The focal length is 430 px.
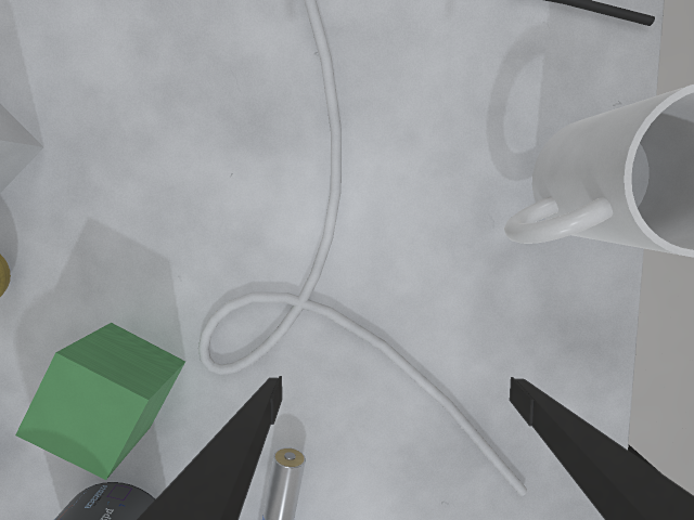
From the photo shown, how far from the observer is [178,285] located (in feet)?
0.892

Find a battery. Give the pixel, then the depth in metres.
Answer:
(284, 484), 0.270 metres

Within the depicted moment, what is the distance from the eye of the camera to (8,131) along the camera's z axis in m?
0.239

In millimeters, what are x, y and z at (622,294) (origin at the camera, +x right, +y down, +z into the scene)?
(175, 22, 273)

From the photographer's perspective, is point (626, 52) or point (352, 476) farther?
point (352, 476)

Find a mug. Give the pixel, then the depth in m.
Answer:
(605, 179), 0.188 m

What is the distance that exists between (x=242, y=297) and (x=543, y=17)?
0.243 meters

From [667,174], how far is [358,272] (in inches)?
7.27

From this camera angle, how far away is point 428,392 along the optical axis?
277mm

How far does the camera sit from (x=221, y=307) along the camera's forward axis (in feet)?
0.884

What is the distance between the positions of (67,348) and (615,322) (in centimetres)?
32.5

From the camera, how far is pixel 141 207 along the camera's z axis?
0.868 feet

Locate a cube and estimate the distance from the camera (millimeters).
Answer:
[100, 399], 227 millimeters

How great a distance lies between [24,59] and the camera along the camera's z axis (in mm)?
252

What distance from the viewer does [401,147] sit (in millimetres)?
259

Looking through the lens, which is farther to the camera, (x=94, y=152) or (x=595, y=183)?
(x=94, y=152)

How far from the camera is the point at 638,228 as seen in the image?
18.0 cm

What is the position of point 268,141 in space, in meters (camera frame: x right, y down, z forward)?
(-0.047, -0.071, 0.259)

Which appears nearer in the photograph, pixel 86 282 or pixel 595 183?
pixel 595 183

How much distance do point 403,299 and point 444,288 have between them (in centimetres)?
2.6
